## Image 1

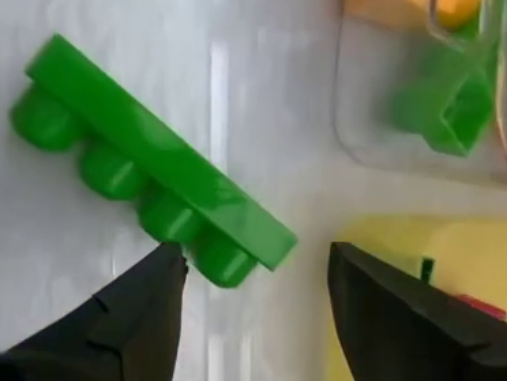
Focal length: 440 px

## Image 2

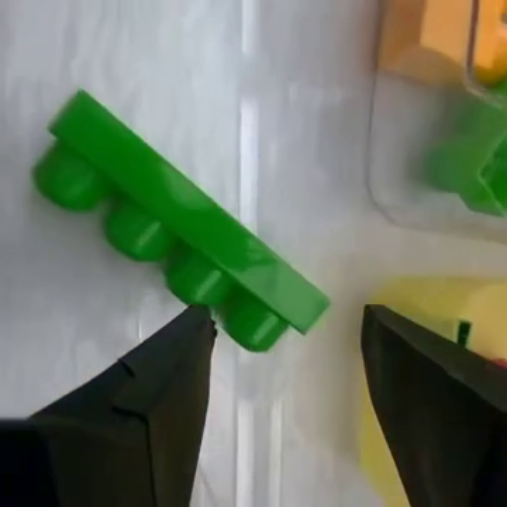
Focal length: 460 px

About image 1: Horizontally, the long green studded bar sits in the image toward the left.
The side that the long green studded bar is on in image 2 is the left.
